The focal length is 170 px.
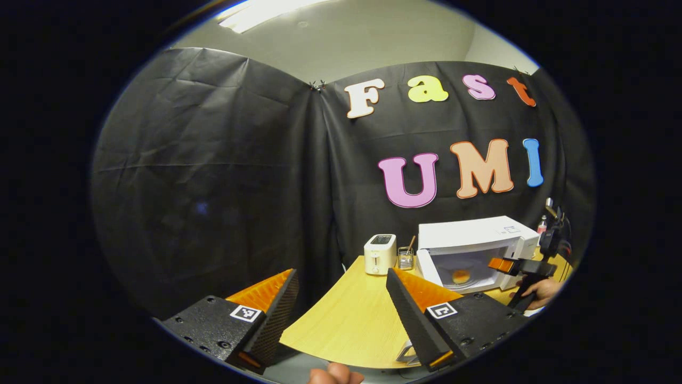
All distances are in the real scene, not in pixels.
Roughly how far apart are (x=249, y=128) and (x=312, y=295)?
947 mm

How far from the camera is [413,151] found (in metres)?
0.804

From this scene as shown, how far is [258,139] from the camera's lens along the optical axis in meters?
0.604

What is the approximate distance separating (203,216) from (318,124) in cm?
90.9

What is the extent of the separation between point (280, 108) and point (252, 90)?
197 mm

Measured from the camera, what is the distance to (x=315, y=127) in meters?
1.002

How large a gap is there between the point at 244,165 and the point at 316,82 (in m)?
1.087

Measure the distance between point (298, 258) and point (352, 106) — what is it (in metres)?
1.054

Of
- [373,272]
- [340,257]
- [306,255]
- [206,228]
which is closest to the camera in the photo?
[206,228]

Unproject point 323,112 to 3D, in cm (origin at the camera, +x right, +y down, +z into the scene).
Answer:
(-11.9, -66.3, 108.7)

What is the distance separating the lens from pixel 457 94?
62.7 centimetres

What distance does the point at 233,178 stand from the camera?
49.6 centimetres

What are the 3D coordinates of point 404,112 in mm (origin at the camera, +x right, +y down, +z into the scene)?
(365, -523, 809)

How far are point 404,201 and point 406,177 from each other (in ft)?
0.466

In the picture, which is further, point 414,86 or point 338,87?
point 338,87

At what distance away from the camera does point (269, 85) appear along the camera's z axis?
0.650 metres

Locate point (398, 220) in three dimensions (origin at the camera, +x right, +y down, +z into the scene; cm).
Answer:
(31.3, 15.5, 86.8)

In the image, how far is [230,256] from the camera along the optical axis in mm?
438

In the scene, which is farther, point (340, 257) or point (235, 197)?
point (340, 257)

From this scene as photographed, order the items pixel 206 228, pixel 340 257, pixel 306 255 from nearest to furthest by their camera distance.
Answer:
pixel 206 228 → pixel 306 255 → pixel 340 257

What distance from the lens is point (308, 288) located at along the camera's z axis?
740 mm

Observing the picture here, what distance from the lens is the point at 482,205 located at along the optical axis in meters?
0.634

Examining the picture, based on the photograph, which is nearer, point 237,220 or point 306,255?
point 237,220
